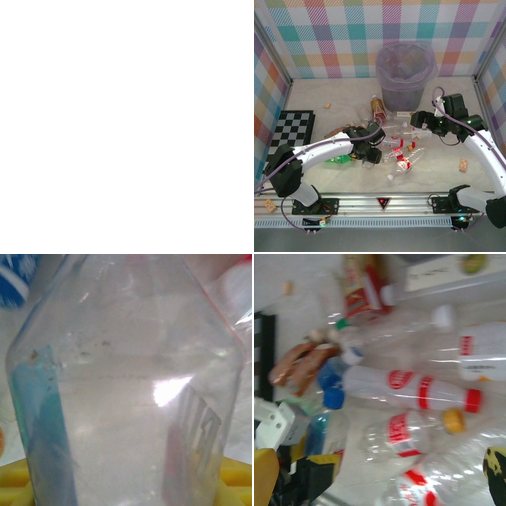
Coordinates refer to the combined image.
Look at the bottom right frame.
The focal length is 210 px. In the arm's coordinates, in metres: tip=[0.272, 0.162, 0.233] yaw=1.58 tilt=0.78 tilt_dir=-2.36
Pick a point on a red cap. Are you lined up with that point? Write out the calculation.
Red cap: at (473, 401)
Spot straight below the gripper: (475, 416)
Error right in the image ≈ 0.003 m
Error up in the image ≈ 0.021 m
Image right, in the arm's axes = (cos(yaw), sin(yaw)) = (cos(1.58), sin(1.58)) = (-0.009, 1.000)
Image up, in the arm's axes = (-sin(yaw), cos(yaw)) = (-1.000, -0.009)
Move = error right × image right + error up × image up = 0.003 × (-0.009, 1.000) + 0.021 × (-1.000, -0.009) = (-0.021, 0.003) m
Target = tip + move = (0.272, 0.162) + (-0.021, 0.003) = (0.251, 0.165) m
Length of the move = √((-0.021)² + 0.003²) = 0.021 m
Lined up (within 0.02 m)? 0.021 ≥ 0.02, so no
